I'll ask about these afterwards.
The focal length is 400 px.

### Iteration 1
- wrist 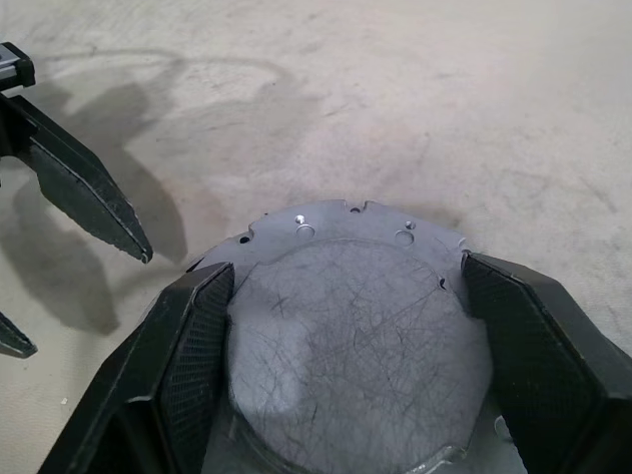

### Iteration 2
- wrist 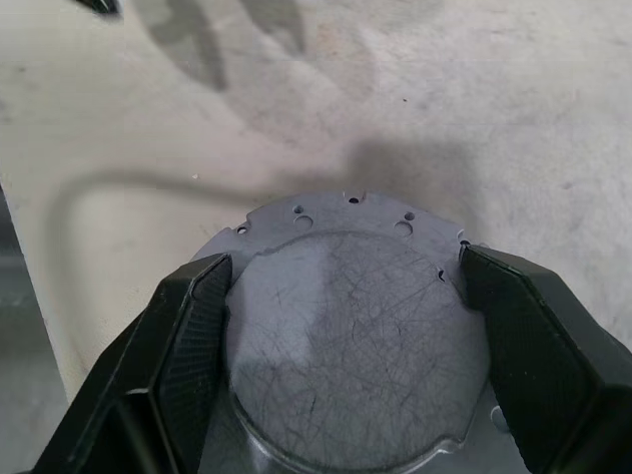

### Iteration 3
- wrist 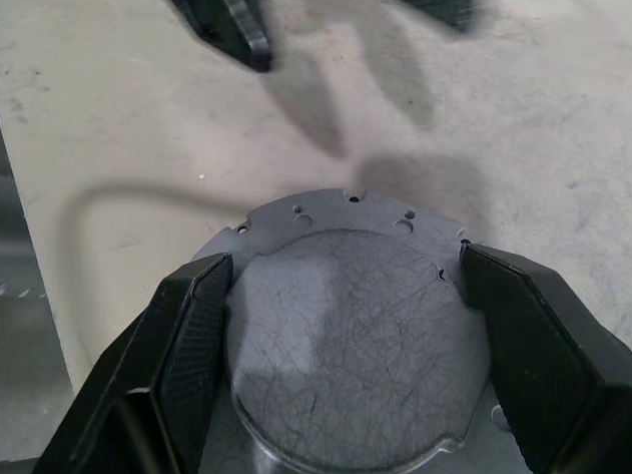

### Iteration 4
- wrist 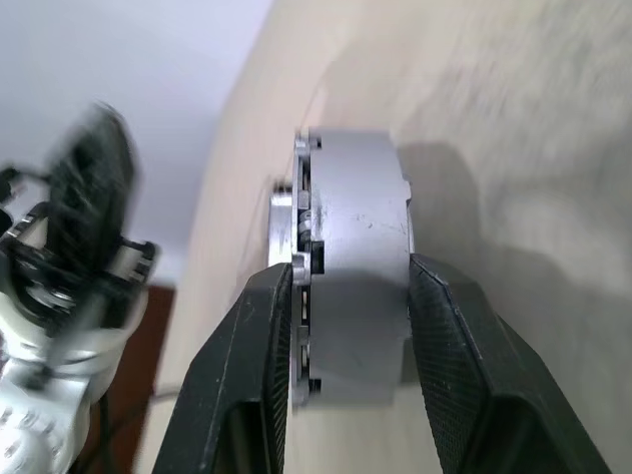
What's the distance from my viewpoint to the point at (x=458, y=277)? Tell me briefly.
About 7.8 cm.
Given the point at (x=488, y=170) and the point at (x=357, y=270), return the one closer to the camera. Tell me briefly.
Pretty sure it's the point at (x=357, y=270).
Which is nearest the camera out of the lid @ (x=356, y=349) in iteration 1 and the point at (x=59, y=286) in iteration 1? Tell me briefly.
The lid @ (x=356, y=349) in iteration 1 is nearer.
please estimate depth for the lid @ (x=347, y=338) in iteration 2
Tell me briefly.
The lid @ (x=347, y=338) in iteration 2 sits about 8.7 cm away.
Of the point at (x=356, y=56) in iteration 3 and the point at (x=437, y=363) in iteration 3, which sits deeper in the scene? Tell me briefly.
The point at (x=356, y=56) in iteration 3 sits farther back.
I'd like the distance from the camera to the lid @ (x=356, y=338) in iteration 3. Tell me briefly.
Its depth is about 8.8 cm.
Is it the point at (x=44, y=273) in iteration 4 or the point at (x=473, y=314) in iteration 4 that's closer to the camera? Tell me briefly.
The point at (x=473, y=314) in iteration 4 is closest.
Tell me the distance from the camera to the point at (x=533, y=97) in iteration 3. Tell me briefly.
About 17.8 cm from the camera.
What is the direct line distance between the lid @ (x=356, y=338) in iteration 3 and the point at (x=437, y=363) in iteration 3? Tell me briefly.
About 1.8 cm, straight-line.
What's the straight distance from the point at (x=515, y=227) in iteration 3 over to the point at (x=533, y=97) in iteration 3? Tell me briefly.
6.8 cm or so.
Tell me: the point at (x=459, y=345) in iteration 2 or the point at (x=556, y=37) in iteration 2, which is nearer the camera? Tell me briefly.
The point at (x=459, y=345) in iteration 2 is closer.
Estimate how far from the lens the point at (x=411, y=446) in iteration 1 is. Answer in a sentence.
The camera is 7.4 cm from the point at (x=411, y=446) in iteration 1.
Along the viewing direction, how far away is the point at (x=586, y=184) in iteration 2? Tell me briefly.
Around 16.2 cm.
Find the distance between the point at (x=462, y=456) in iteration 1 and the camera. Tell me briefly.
7.6 cm.
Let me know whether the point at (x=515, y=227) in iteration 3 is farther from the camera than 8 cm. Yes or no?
yes
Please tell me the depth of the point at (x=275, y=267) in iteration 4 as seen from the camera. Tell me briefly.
Somewhere near 9.2 cm.
